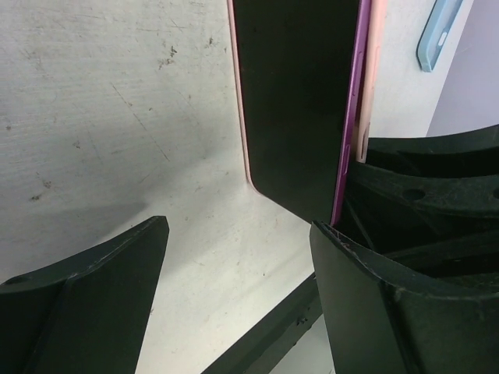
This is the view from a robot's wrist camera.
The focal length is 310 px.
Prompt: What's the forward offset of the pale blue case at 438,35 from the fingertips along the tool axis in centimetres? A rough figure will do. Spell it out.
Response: Thirty-four centimetres.

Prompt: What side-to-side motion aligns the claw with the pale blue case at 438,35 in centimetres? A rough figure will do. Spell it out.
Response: Right: twenty-five centimetres.

